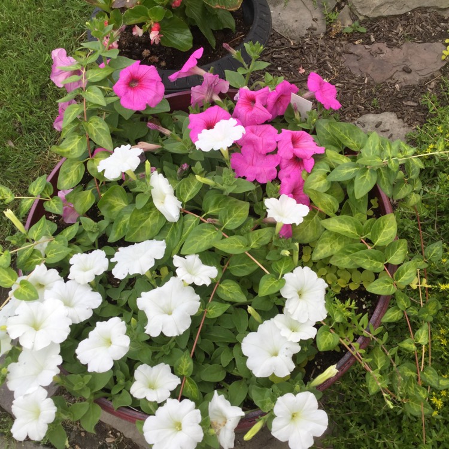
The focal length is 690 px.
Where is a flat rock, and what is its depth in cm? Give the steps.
Position in the image: (384, 125)
Edge pixels: (356, 120), (412, 130)
Apparent size = √((412 - 356)² + (130 - 120)²) = 57 px
Actual size ≈ 11.2 cm
Distance from the camera = focal length × actual size / apparent size = 690 × 11.2 / 57 = 135.6 cm
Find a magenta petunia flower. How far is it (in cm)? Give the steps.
Position in the image: (139, 87)
Edge pixels: (114, 91), (162, 83)
Apparent size = √((162 - 114)² + (91 - 83)²) = 49 px
Actual size ≈ 6.6 cm
Distance from the camera = focal length × actual size / apparent size = 690 × 6.6 / 49 = 92.9 cm
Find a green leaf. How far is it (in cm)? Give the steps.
Position in the image: (330, 245)
Edge pixels: (312, 254), (349, 237)
Apparent size = √((349 - 312)² + (254 - 237)²) = 41 px
Actual size ≈ 5.4 cm
Distance from the camera = focal length × actual size / apparent size = 690 × 5.4 / 41 = 90.9 cm
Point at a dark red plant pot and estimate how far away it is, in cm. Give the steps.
Position in the image: (249, 418)
Edge pixels: (34, 202), (366, 346)
Apparent size = √((366 - 34)² + (346 - 202)²) = 362 px
Actual size ≈ 48.5 cm
Distance from the camera = focal length × actual size / apparent size = 690 × 48.5 / 362 = 92.4 cm
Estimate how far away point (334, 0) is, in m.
1.503
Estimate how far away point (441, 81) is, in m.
1.394
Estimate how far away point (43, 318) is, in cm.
83.2
